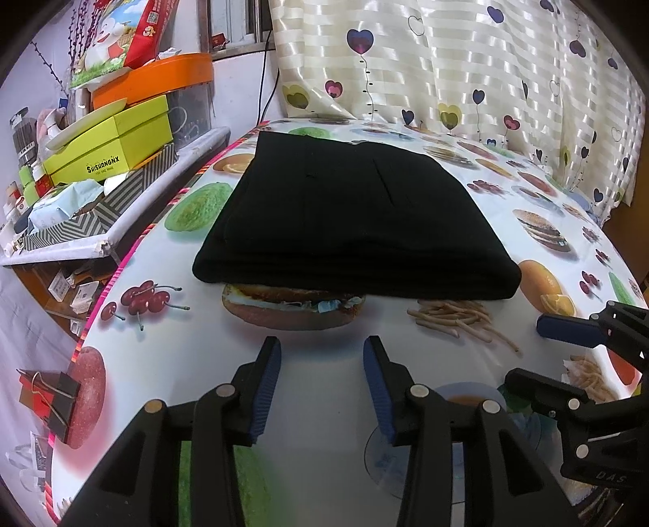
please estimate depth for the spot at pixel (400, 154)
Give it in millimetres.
roughly 232 millimetres

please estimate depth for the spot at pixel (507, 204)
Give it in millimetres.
roughly 248 millimetres

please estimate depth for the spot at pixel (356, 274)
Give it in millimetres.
roughly 145 millimetres

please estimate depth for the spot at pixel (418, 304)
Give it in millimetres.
roughly 147 millimetres

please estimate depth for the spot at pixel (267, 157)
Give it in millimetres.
roughly 202 millimetres

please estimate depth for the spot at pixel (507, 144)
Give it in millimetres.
roughly 494 millimetres

